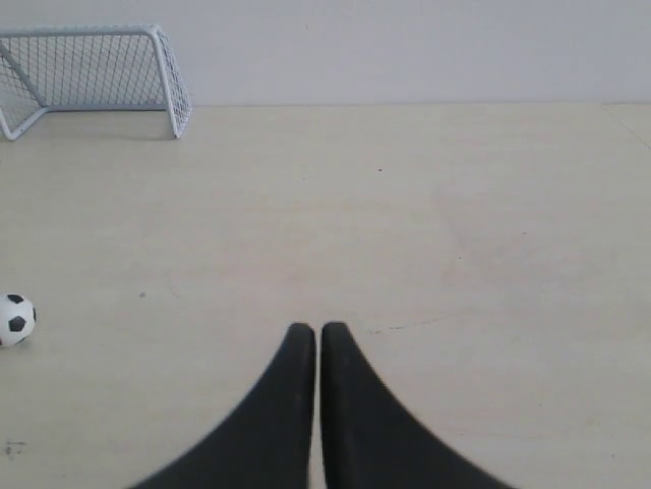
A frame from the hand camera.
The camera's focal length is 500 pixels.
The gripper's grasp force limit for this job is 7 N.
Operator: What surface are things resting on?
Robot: They rest on a flat, pale beige surface with a few marks and scuffs.
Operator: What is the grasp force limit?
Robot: 7 N
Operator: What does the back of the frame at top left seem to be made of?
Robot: It seems to be made of mesh netting.
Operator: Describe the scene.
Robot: A toy soccer goal with a pale frame stands at the top left, and a small black and white ball sits at the left edge. Most of the pale surface is empty, with a few small marks on it. Two dark gripper fingers reach in from the bottom.
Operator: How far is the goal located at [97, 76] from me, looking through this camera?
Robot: 61.9 centimeters
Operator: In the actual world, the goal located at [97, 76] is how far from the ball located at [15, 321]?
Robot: 38.8 centimeters
